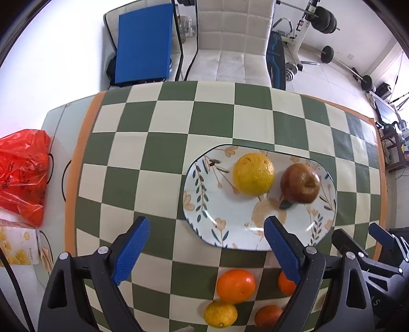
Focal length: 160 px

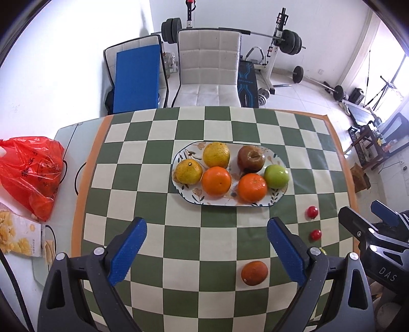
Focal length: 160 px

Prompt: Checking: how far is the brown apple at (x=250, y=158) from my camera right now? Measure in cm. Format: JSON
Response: {"result_cm": 32.5}

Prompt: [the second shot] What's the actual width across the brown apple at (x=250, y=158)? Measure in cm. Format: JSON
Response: {"result_cm": 6.3}

